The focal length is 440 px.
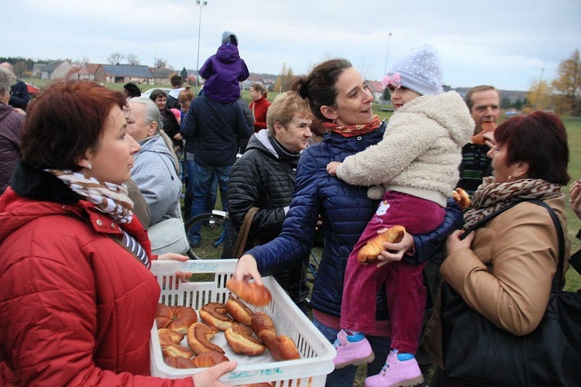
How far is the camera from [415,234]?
1839mm

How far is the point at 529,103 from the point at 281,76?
111 ft

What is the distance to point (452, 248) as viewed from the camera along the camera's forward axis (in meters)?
1.88

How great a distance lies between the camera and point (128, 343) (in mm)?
1385

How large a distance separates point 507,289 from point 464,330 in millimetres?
267

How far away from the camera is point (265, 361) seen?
68.4 inches

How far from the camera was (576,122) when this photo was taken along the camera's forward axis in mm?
26422

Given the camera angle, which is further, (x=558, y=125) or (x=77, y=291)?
(x=558, y=125)

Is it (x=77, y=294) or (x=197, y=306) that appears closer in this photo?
(x=77, y=294)

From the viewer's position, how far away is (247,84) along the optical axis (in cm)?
5731

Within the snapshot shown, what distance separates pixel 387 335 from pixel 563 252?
0.79 m

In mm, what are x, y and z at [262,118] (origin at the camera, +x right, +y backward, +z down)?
(-560, -8984, -1522)

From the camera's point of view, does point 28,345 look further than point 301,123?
No

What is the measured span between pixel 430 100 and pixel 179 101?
802cm

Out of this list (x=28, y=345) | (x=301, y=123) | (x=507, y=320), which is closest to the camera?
(x=28, y=345)

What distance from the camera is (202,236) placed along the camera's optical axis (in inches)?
253

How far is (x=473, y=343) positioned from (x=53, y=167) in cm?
166

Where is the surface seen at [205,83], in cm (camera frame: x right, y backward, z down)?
(-116, -601, -150)

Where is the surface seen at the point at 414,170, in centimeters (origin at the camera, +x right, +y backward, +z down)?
(51, -182, -9)

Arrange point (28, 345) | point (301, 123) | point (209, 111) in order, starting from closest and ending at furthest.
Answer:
1. point (28, 345)
2. point (301, 123)
3. point (209, 111)

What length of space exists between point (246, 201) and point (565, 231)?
1809 millimetres

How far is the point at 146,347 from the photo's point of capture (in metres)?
1.46

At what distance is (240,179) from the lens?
294 centimetres
